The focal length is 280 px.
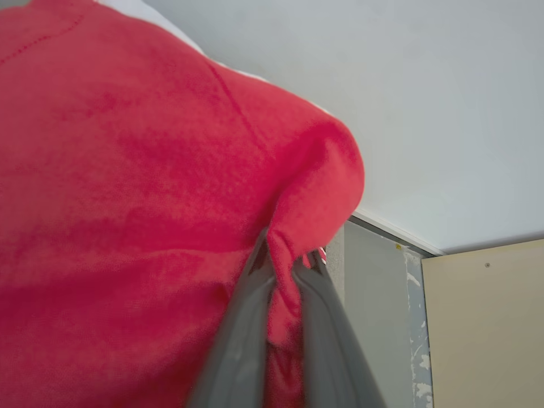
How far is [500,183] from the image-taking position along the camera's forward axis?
502 mm

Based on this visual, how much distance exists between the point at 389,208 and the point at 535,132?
0.966 feet

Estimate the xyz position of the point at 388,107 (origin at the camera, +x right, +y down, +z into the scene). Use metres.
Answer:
(0.172, -0.143, 0.409)

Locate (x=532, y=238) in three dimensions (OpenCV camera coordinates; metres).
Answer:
(0.679, 0.087, 0.653)

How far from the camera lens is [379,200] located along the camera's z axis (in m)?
0.609

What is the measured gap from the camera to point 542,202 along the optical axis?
0.527 meters

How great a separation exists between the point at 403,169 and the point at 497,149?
0.152 meters

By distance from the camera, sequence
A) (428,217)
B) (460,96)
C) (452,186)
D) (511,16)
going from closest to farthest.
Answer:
(511,16), (460,96), (452,186), (428,217)

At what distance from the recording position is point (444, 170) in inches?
19.75

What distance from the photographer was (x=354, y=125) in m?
0.446

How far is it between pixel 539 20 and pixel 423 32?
0.123m

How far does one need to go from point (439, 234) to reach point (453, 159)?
0.985ft

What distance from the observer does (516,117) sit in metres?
0.384

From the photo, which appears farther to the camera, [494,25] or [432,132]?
[432,132]

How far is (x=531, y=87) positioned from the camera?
0.343 meters

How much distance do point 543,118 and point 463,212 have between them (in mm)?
273

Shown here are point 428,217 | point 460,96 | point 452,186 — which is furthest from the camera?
point 428,217

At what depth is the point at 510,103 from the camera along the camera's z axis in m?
0.368

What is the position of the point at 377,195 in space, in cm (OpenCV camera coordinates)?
(22.8, -2.0, 59.0)

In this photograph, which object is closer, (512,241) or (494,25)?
(494,25)

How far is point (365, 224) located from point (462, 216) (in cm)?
22.1

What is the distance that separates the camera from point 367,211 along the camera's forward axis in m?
0.653
